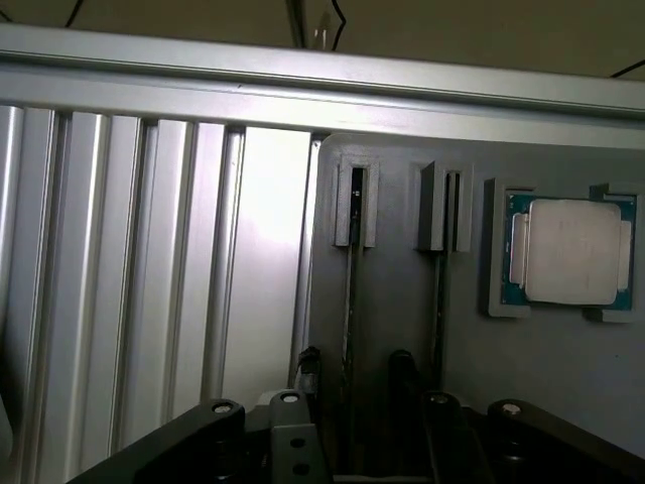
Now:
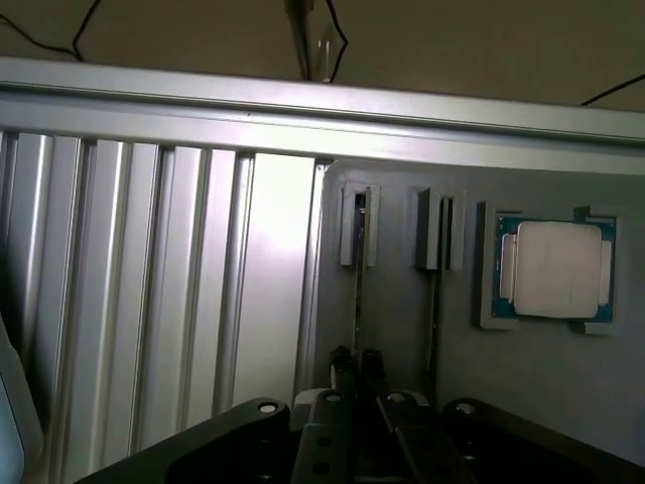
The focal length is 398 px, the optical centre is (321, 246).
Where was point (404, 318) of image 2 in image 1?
[407, 305]
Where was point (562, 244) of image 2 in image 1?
[579, 224]
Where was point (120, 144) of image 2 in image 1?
[98, 117]
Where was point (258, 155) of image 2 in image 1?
[249, 129]
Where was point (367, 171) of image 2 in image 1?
[365, 146]
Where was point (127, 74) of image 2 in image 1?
[105, 40]
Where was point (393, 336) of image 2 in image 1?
[395, 324]
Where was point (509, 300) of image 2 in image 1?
[520, 286]
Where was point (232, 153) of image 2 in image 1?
[220, 127]
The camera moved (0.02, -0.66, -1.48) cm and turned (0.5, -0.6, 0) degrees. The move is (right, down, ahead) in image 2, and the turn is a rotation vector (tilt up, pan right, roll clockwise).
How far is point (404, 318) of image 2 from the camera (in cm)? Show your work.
Same point in image 1: (407, 305)
Lens distortion: small
With the camera's turn undone = (407, 305) rotated by (-0.5, 0.6, 0) degrees = (411, 309)
Shift in y = 309 - 318 = -9 px, too small to triangulate
Estimated depth ~ 18.6 cm
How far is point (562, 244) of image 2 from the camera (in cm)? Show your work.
Same point in image 1: (579, 224)
Lens distortion: small
With the camera's turn undone = (579, 224) rotated by (-0.5, 0.6, 0) degrees = (585, 227)
Shift in x = 585 - 562 = 23 px
Pixels from centre = 585 - 321 = 264 px
Depth = (focal length * move right - pixels from centre * move ahead) / shift = (398 * 0.02 - 264 * (-1.48)) / 23 = (7.96 - (-390.72)) / 23 = 398.68 / 23 = 17.3 cm
